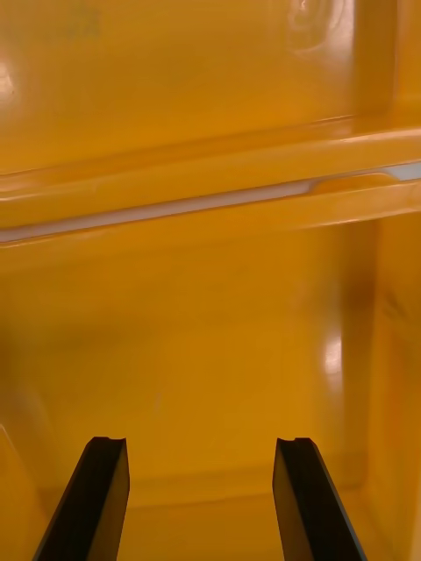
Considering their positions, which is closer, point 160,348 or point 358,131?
point 358,131

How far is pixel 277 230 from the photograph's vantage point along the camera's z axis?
0.506 ft

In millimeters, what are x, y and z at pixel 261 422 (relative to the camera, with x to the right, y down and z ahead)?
(49, 117, 285)

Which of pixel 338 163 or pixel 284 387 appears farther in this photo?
pixel 284 387

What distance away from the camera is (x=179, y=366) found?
0.855ft

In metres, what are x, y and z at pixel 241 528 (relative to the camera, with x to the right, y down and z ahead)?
(0.035, 0.225, 0.311)

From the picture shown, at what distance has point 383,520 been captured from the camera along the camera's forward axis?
0.934 ft

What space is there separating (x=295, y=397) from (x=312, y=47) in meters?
0.237

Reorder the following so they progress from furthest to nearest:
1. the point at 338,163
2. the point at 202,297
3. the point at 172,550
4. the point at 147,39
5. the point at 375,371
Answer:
the point at 172,550
the point at 375,371
the point at 202,297
the point at 147,39
the point at 338,163

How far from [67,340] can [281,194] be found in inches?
7.23

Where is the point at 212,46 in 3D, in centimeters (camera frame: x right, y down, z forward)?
(0.5, -12.2, 17.9)

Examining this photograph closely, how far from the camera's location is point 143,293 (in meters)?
0.236

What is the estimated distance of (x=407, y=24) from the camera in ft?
0.575

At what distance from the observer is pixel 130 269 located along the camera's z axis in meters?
0.229

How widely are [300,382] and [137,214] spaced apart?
0.629 ft

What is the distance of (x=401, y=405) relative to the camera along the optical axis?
0.236 m

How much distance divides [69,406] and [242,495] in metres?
0.183

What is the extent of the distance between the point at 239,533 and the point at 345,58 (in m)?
0.371

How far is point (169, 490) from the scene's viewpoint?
31.8cm

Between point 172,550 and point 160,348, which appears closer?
point 160,348

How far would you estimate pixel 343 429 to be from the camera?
29.1cm

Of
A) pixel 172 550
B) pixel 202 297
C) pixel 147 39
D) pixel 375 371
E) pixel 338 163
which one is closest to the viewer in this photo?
pixel 338 163

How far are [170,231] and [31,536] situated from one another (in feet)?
1.048
